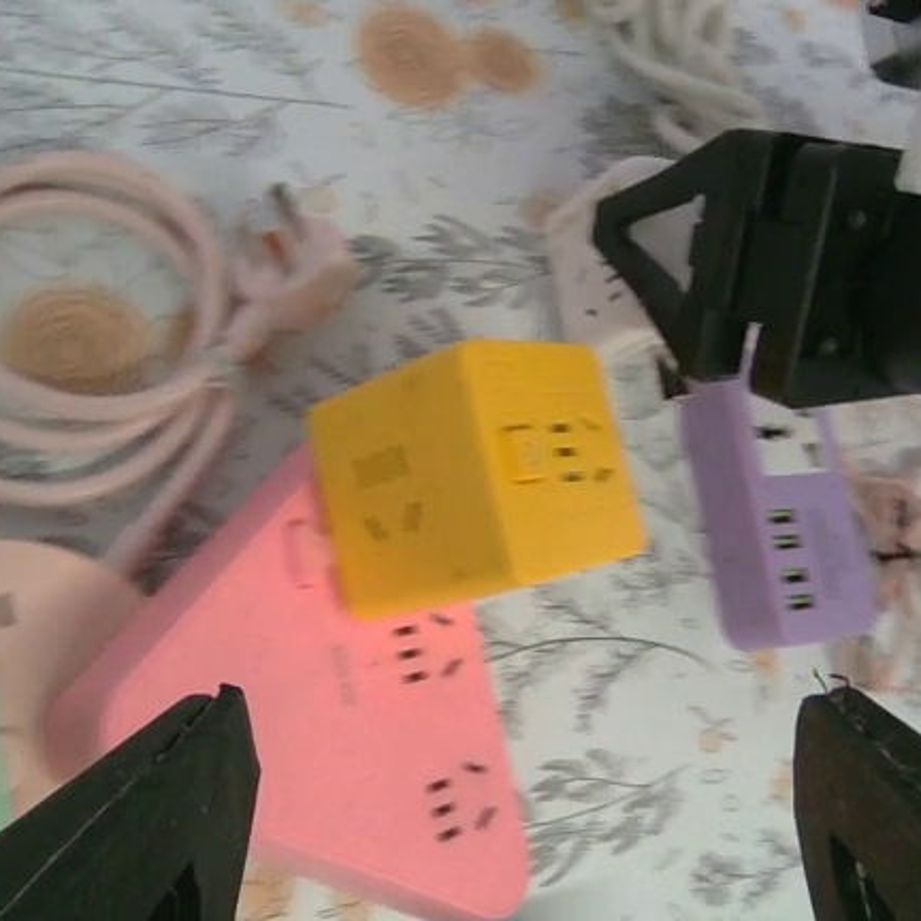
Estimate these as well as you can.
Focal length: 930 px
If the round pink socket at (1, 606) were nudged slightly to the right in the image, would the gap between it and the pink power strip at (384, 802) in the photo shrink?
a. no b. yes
b

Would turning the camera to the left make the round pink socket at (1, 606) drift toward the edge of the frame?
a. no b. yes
a

